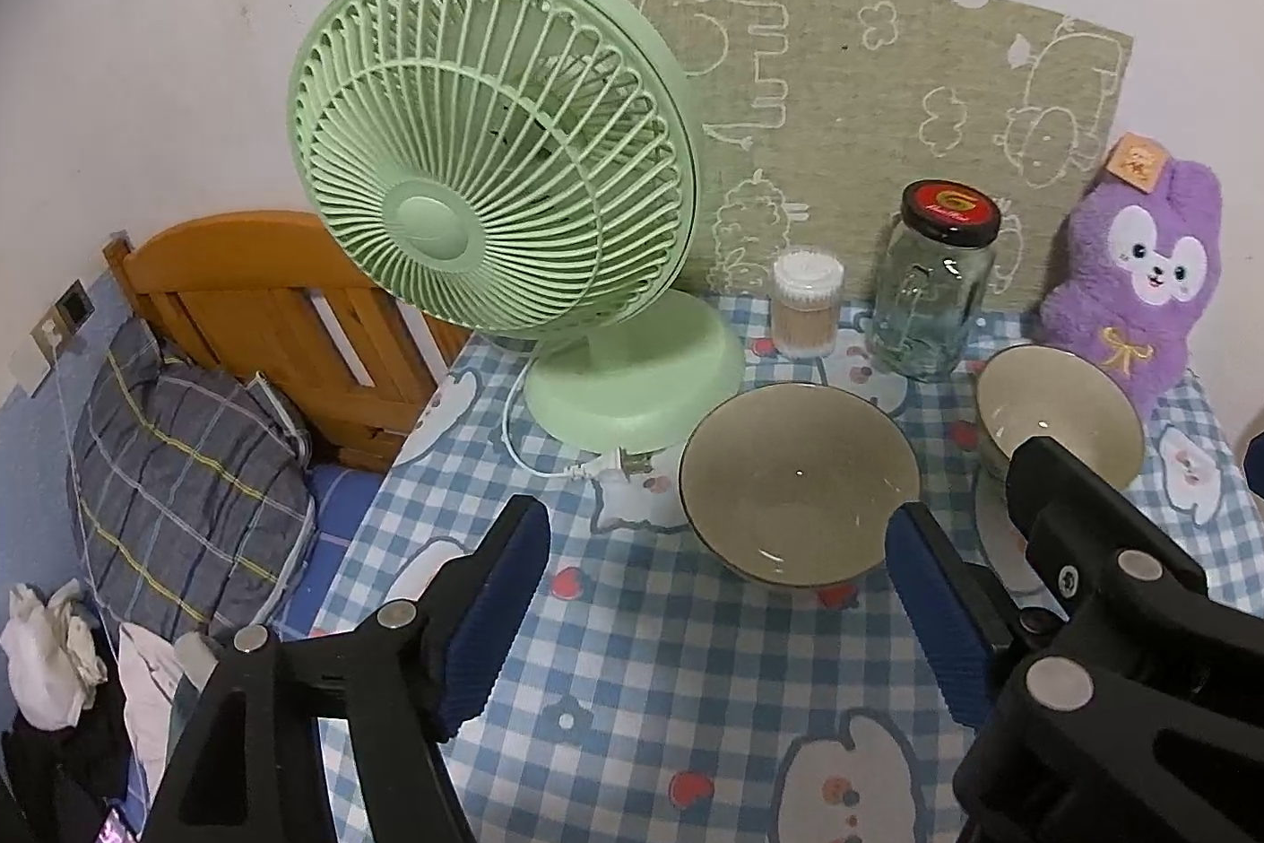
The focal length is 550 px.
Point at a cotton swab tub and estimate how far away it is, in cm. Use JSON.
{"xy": [805, 307], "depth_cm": 39.5}
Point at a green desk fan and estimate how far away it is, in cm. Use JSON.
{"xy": [494, 154], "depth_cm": 17.8}
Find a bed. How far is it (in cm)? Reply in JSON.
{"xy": [347, 509], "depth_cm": 66.1}
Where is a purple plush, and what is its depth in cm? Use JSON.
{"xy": [1130, 289], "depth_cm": 31.4}
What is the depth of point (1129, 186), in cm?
31.0
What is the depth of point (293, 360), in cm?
64.4
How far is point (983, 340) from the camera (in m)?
0.439
